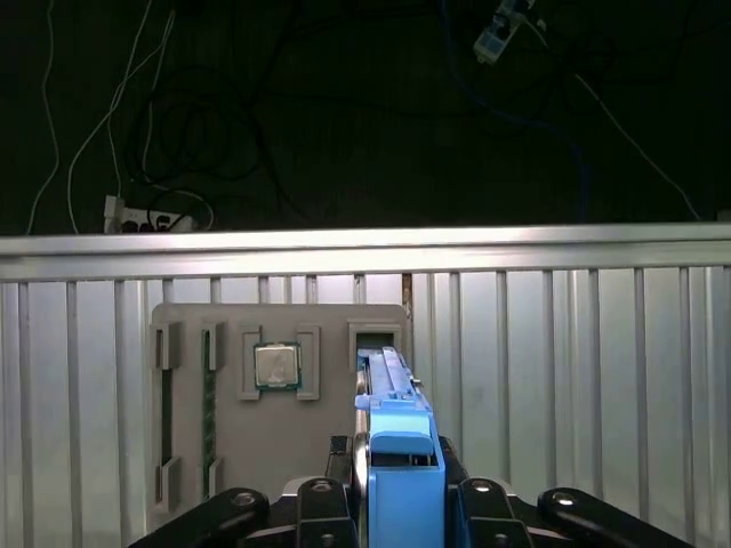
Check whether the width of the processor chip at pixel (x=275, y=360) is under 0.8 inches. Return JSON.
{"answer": false}
